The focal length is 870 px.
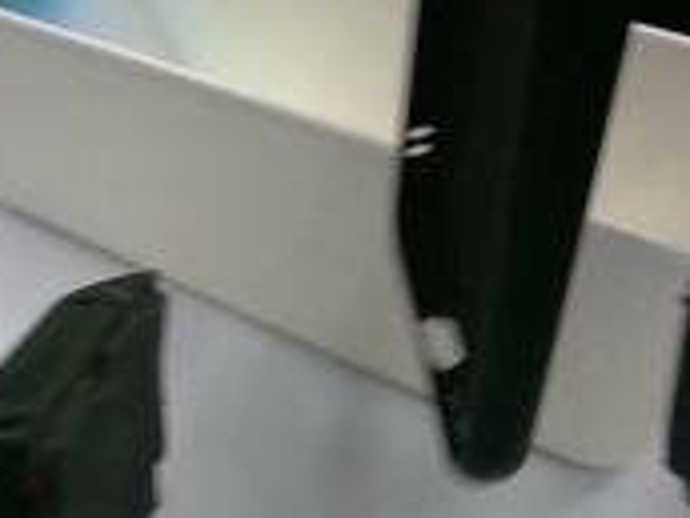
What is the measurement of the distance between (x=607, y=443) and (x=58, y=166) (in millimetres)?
198

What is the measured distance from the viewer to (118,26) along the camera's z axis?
363mm

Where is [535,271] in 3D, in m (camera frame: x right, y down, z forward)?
(0.025, 0.002, 0.115)

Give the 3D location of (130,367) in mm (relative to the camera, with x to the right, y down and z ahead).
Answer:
(-22, 11, 87)

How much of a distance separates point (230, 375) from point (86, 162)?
8.4cm

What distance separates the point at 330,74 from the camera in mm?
329

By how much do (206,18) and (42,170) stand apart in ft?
0.30

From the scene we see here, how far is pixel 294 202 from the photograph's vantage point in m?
0.24

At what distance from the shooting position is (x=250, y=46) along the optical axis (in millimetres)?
341

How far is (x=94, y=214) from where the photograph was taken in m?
0.30

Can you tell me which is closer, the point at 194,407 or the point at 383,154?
the point at 383,154

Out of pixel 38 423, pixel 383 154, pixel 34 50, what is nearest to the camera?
pixel 38 423

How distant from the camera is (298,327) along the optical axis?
11.19 inches

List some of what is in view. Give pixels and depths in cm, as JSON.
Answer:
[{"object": "white bin", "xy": [294, 206], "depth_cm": 24.6}]

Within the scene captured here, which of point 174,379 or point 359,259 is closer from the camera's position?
point 359,259

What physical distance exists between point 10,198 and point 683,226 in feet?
0.79

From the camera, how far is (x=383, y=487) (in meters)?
0.25

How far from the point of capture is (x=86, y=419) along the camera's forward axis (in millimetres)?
74
